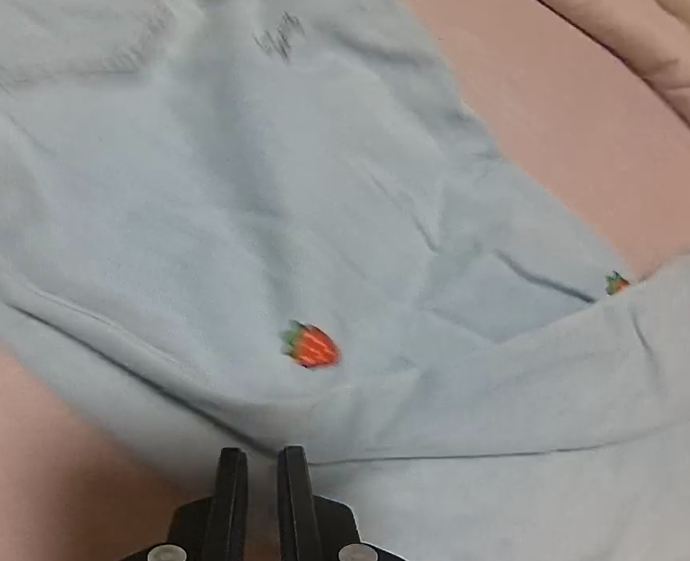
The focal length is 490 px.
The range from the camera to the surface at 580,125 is 28.5 centimeters.
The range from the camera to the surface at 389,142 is 17.4 centimeters.
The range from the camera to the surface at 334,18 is 19.7 centimeters.
